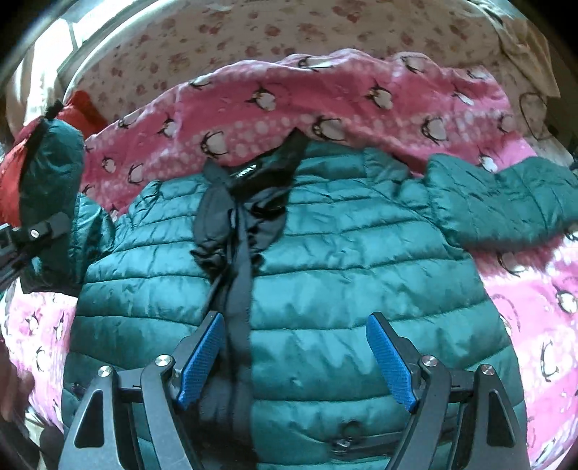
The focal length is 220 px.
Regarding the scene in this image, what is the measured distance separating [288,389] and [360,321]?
0.209ft

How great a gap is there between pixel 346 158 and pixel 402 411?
29.5 cm

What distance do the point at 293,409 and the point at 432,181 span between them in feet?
0.832

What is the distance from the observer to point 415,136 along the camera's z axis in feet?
0.935

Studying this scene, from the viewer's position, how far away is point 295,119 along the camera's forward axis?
300 mm

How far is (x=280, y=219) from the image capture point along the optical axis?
0.744 feet

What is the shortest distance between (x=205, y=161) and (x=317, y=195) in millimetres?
220

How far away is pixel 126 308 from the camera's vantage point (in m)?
0.167

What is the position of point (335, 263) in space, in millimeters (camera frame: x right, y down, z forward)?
(35, 5, 177)

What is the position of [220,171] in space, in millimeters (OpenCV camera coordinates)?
(-109, -131, 313)

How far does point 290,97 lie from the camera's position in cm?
28.1

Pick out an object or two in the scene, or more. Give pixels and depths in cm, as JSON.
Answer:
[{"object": "pink penguin blanket", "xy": [289, 98], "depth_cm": 28.2}, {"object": "teal quilted puffer jacket", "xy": [343, 260], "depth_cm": 17.8}]

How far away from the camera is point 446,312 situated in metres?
0.129

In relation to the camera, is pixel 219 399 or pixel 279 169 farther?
pixel 279 169

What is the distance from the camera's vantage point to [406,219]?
0.196m

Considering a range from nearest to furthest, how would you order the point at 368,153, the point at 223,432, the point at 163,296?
the point at 223,432 → the point at 163,296 → the point at 368,153

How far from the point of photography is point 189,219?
0.252m

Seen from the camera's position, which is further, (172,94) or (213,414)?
(172,94)
